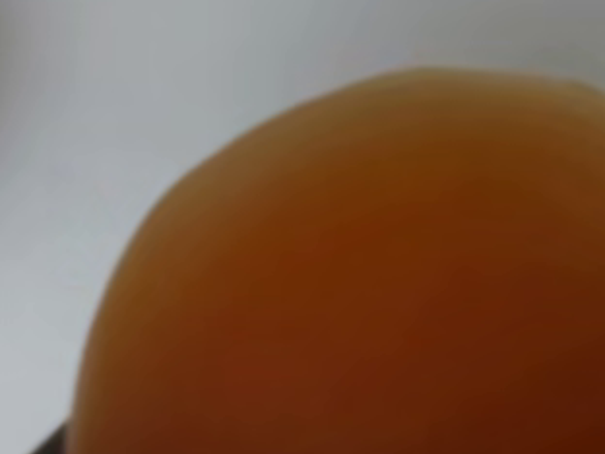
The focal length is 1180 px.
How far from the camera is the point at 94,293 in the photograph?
0.21 meters

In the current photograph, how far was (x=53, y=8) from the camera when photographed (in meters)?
0.19

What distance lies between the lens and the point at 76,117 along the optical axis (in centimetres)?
19.5

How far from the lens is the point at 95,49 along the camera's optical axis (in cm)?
19.1

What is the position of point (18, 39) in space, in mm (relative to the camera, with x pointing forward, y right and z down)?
(191, -45, -30)

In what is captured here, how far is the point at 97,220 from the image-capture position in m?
0.20

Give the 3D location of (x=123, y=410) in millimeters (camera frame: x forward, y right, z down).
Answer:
(106, -15, 16)

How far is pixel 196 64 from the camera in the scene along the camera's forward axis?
0.625ft

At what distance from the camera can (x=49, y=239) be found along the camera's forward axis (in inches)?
7.99

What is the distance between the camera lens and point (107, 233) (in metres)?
0.20

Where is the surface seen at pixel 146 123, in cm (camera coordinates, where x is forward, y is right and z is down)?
(19.4, -2.5, -1.7)

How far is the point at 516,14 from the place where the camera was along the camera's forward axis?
0.599 ft
